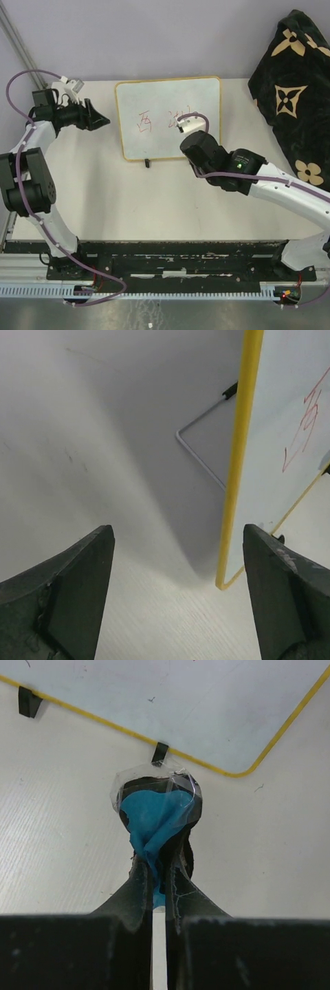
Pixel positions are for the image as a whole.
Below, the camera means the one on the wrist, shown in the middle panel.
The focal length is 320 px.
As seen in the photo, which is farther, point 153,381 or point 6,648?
point 153,381

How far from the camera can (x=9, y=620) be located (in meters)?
0.061

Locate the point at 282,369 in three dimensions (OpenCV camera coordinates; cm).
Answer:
(5.6, -6.0, 14.7)

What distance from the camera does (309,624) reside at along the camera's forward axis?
7.2cm

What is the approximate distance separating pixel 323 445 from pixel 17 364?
300mm

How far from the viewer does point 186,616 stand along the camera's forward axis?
0.295 m

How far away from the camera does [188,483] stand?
33.1cm

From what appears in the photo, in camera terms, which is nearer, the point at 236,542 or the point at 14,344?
the point at 236,542

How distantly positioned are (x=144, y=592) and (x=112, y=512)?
7.7 cm

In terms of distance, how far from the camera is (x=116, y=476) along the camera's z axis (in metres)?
0.303

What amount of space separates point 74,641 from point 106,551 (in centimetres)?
4.5

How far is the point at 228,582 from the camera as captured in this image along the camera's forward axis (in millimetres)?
281

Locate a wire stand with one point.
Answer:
(196, 457)

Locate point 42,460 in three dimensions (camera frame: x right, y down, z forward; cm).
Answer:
(-10.6, -3.0, 28.0)

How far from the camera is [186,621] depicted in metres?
0.293

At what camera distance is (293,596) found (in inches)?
3.21

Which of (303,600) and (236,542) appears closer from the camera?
(303,600)

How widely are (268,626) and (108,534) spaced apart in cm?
7.5
